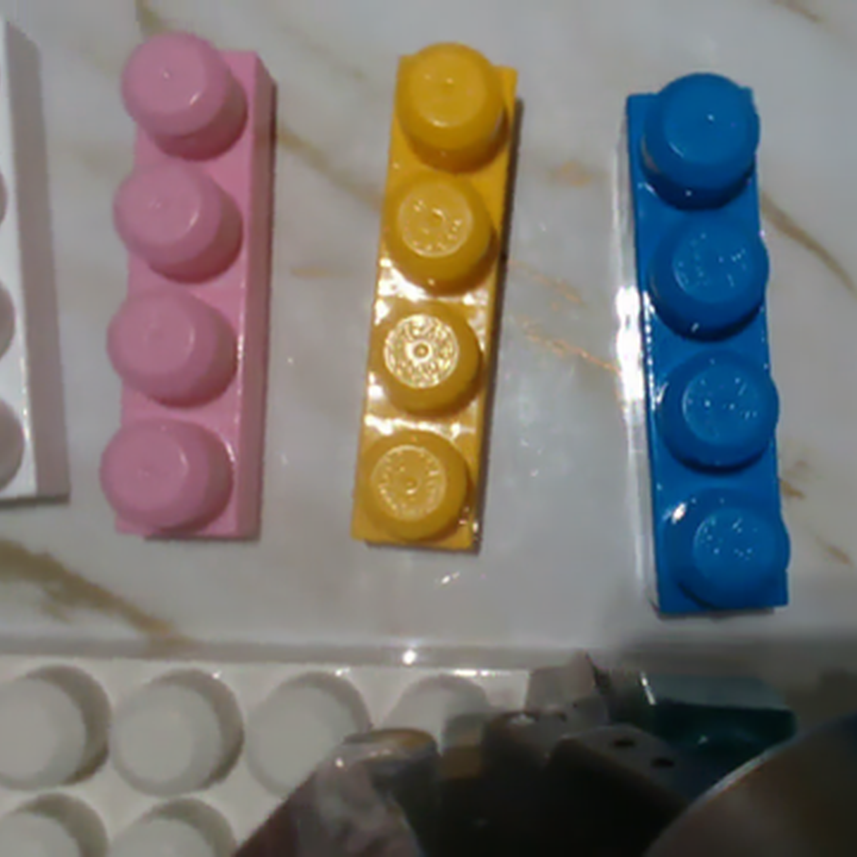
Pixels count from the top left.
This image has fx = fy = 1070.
the blue brick located at <710, 346> width - 30 millimeters
the blue brick located at <710, 346> estimated length - 122 millimeters
camera depth of the orange-yellow brick located at <422, 301> - 274 millimeters
